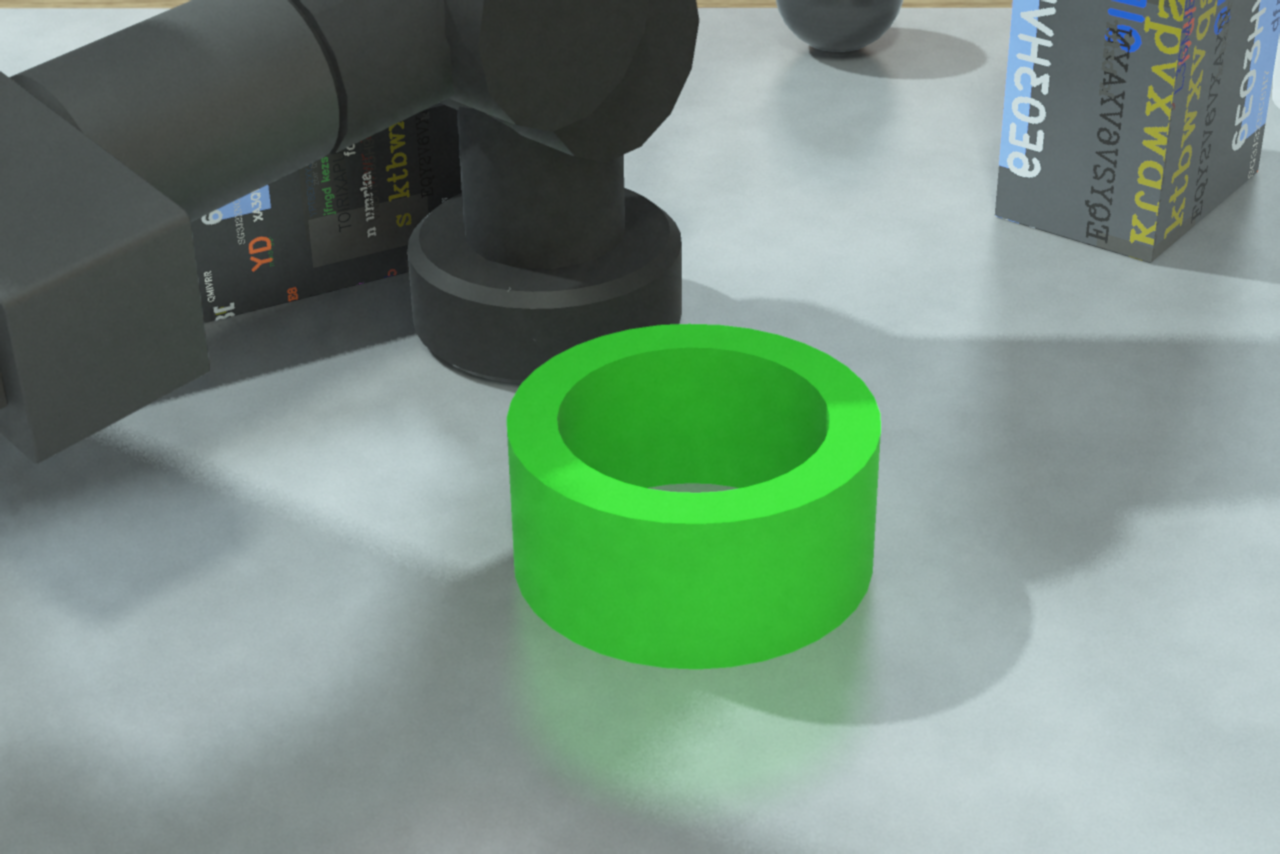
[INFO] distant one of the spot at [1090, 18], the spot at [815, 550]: spot at [1090, 18]
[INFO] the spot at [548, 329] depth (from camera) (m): 0.69
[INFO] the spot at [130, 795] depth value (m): 0.54
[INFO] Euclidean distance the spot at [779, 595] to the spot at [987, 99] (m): 0.39
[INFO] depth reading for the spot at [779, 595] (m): 0.57
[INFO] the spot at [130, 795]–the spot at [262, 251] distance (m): 0.25
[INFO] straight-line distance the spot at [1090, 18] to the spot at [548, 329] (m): 0.22
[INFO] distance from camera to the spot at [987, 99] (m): 0.90
